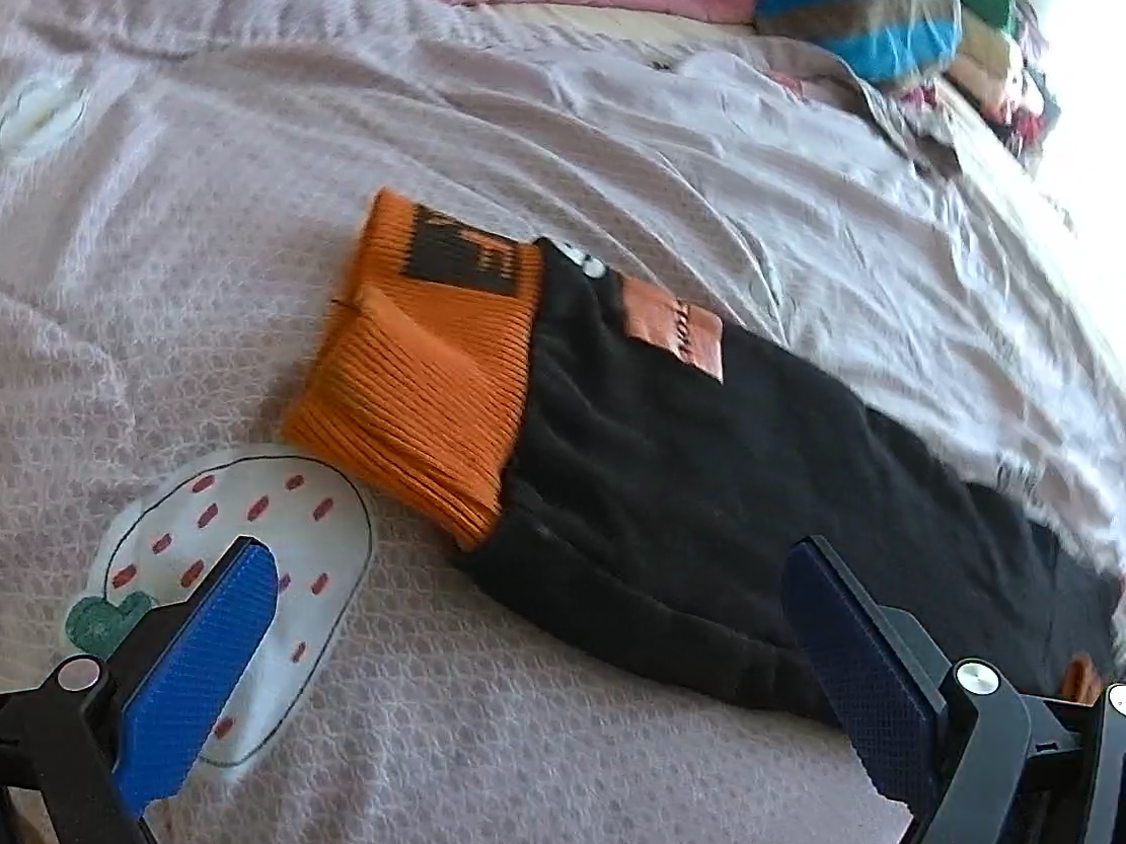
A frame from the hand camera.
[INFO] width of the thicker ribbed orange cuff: 52 millimetres
